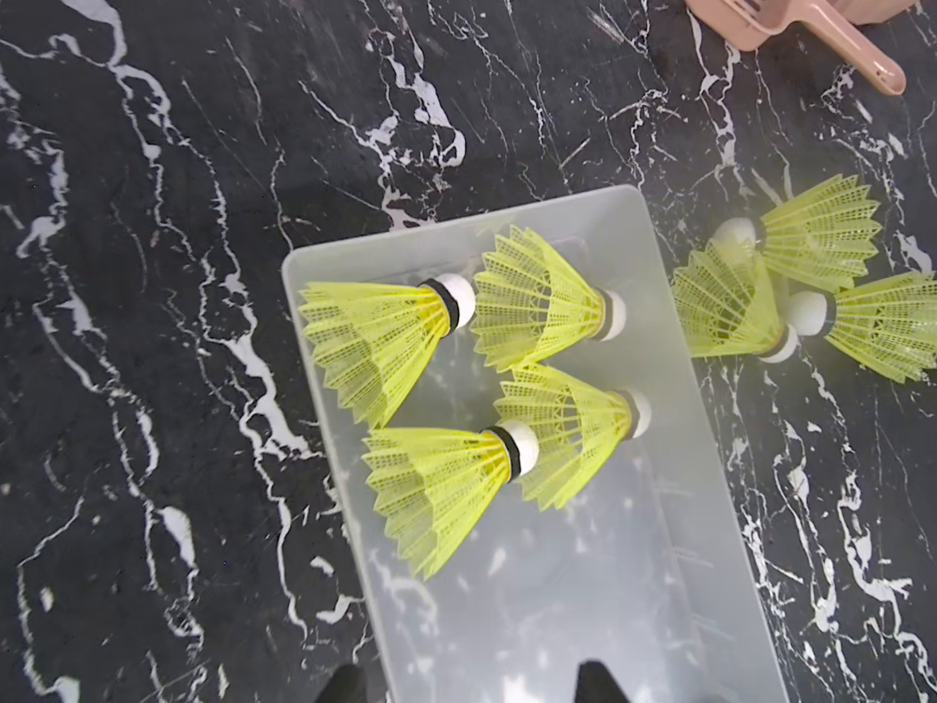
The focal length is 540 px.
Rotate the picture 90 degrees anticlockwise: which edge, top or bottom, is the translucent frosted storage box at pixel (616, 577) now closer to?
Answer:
top
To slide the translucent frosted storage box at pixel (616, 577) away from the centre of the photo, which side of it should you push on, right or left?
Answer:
left
